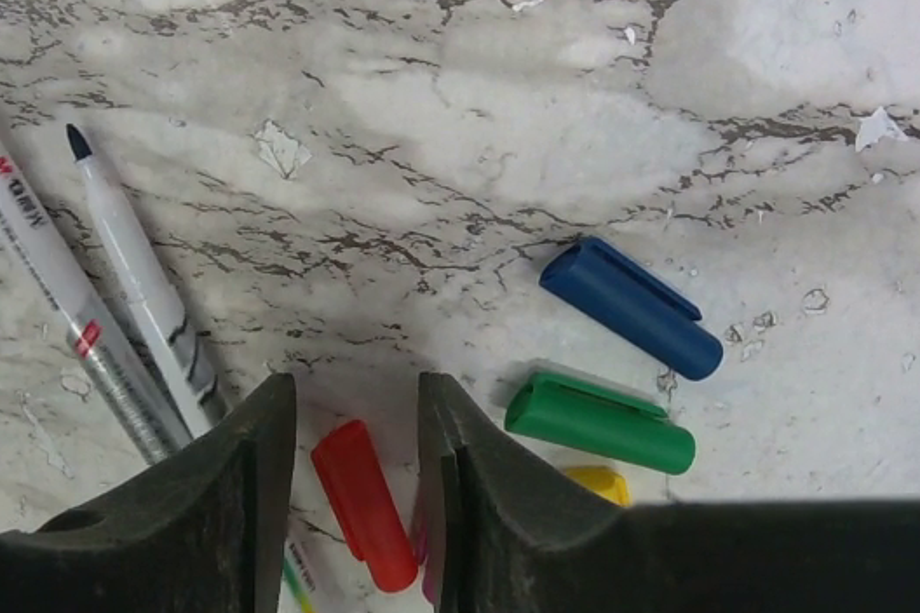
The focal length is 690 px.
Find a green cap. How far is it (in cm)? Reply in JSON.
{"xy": [598, 425], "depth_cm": 14.8}
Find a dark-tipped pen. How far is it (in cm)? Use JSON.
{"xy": [143, 289], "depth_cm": 13.9}
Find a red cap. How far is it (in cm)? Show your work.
Location: (365, 504)
Opposite edges: (337, 521), (393, 498)
Span in the image = √((393 − 337)² + (521 − 498)²) = 61 px
Physical span ≈ 1.4 cm
Distance from the camera = focal length × physical span ÷ span in the image = 690 × 1.4 ÷ 61 = 15.8 cm
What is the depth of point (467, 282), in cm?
14.7
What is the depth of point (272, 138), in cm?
13.7
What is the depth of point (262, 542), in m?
0.104
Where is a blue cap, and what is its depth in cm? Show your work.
Location: (629, 307)
Opposite edges: (557, 254), (722, 358)
Span in the image = √((722 − 557)² + (358 − 254)²) = 195 px
Physical span ≈ 4.1 cm
Distance from the camera = focal length × physical span ÷ span in the image = 690 × 4.1 ÷ 195 = 14.5 cm
